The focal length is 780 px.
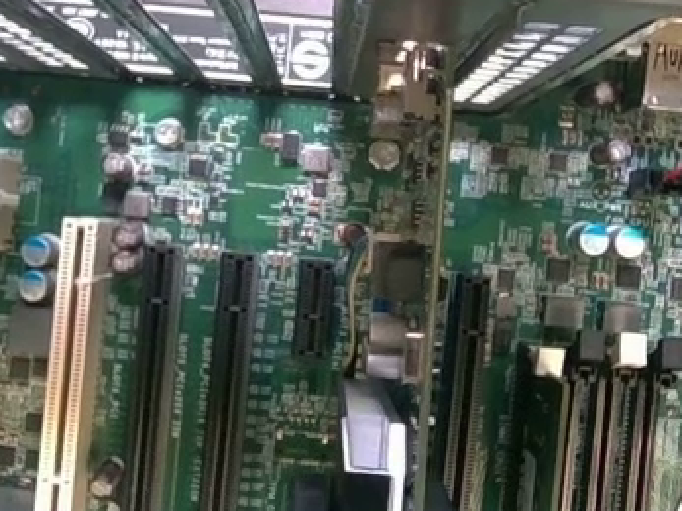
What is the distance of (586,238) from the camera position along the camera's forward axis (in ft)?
0.67

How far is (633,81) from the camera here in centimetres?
19.8

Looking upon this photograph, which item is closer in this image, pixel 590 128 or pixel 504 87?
pixel 504 87

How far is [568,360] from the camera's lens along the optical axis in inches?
7.80

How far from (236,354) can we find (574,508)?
0.324 ft

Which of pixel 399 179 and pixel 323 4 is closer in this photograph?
pixel 323 4

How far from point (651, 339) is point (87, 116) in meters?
0.16

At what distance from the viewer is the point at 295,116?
0.21 m

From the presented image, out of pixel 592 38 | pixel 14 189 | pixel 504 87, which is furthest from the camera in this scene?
pixel 14 189

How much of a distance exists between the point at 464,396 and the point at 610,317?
4.4cm

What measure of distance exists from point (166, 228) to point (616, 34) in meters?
0.13

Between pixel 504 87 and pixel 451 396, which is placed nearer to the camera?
pixel 504 87

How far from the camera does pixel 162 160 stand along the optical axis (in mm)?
208

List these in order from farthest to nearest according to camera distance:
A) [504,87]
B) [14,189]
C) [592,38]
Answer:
[14,189] → [504,87] → [592,38]

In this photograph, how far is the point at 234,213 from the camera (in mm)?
209

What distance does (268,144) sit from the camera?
8.20 inches

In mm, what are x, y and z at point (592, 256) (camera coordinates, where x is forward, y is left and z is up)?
(211, -67, 0)

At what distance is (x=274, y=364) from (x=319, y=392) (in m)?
0.01

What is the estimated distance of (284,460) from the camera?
213 millimetres

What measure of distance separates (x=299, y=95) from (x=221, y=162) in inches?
1.10

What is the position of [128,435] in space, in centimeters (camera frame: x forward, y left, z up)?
(21.0, 5.7, -4.8)

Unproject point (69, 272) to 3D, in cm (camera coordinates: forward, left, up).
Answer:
(19.5, 6.9, -0.4)

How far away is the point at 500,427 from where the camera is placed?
21.3 cm
